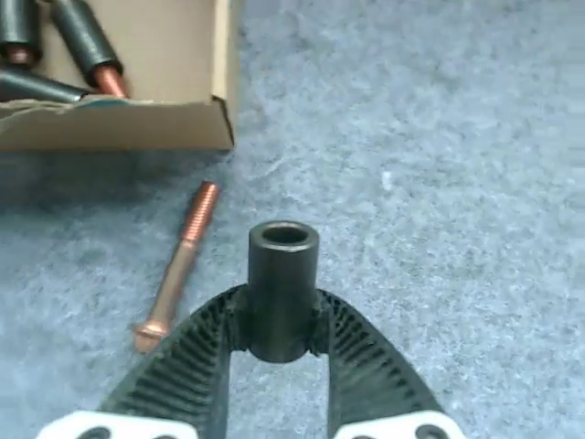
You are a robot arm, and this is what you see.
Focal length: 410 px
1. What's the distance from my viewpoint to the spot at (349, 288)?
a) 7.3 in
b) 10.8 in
a
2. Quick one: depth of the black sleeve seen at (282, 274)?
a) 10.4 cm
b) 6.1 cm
a
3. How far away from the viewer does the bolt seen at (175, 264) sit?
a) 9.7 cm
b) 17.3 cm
b
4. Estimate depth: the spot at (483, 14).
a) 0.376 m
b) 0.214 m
b
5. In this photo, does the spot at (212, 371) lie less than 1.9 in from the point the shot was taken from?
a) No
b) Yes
a
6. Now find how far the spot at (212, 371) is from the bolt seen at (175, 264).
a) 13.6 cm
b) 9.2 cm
b
